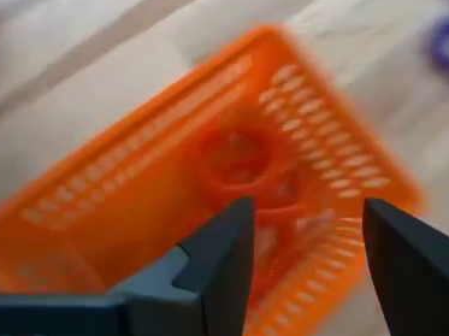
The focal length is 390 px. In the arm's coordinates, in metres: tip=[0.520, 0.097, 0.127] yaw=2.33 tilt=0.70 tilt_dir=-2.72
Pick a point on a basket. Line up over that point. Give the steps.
Basket: pixel (207, 206)
Going straight down, the gripper lands at: (246, 244)
Error right in the picture ≈ -0.022 m
Error up in the picture ≈ 0.019 m
Picture right, in the arm's axes = (cos(yaw), sin(yaw)) = (cos(2.33), sin(2.33)) = (-0.688, 0.725)
Picture up, in the arm's axes = (-sin(yaw), cos(yaw)) = (-0.725, -0.688)
Move = error right · picture right + error up · picture up = -0.022 · (-0.688, 0.725) + 0.019 · (-0.725, -0.688) = (0.001, -0.029) m
New position = tip + move = (0.520, 0.097) + (0.001, -0.029) = (0.521, 0.068) m
Length of the move = √(0.001² + (-0.029)²) = 0.029 m
Lined up already (within 0.02 m)? 0.029 ≥ 0.02, so no
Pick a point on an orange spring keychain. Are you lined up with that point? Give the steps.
Orange spring keychain: pixel (243, 164)
Going straight down, the gripper lands at: (246, 244)
Error right in the picture ≈ -0.006 m
Error up in the picture ≈ 0.039 m
Picture right, in the arm's axes = (cos(yaw), sin(yaw)) = (cos(2.33), sin(2.33)) = (-0.688, 0.725)
Picture up, in the arm's axes = (-sin(yaw), cos(yaw)) = (-0.725, -0.688)
Move = error right · picture right + error up · picture up = -0.006 · (-0.688, 0.725) + 0.039 · (-0.725, -0.688) = (-0.024, -0.031) m
New position = tip + move = (0.520, 0.097) + (-0.024, -0.031) = (0.496, 0.066) m
Length of the move = √((-0.024)² + (-0.031)²) = 0.039 m
Lined up (within 0.02 m)? 0.039 ≥ 0.02, so no
